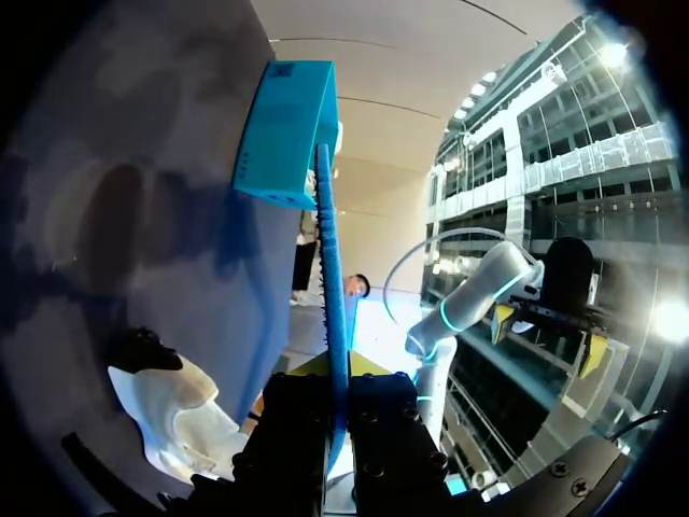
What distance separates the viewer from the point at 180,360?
0.547 feet

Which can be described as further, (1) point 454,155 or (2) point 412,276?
(1) point 454,155

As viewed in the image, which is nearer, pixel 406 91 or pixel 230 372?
pixel 230 372

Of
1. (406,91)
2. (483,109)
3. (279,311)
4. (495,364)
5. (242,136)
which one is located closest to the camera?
(242,136)

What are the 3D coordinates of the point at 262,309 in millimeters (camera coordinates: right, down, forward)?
(-251, 143, 671)

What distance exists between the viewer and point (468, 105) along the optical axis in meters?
4.740

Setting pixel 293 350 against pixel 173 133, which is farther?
pixel 293 350

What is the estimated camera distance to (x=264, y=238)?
0.596 meters

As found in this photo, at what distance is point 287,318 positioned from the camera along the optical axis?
1.093 meters

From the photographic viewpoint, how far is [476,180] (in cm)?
547.6

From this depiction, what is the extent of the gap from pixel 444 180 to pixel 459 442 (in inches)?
314.54

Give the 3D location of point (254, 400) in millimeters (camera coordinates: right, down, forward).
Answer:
(-305, 473, 646)

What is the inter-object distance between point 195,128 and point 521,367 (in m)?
5.477

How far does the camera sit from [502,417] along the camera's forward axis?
3.470m

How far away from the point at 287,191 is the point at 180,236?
0.622 feet

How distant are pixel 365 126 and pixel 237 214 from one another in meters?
2.325

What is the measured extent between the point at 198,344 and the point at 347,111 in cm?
249.1

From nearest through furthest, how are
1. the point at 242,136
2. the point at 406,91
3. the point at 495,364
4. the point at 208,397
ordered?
the point at 208,397 → the point at 242,136 → the point at 406,91 → the point at 495,364

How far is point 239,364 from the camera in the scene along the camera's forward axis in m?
0.509

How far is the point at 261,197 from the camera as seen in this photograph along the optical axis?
49.2cm

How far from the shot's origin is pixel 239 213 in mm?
422

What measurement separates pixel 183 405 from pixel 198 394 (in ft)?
0.068

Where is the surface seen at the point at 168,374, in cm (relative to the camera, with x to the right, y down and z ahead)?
(-16.0, 10.1, 14.5)
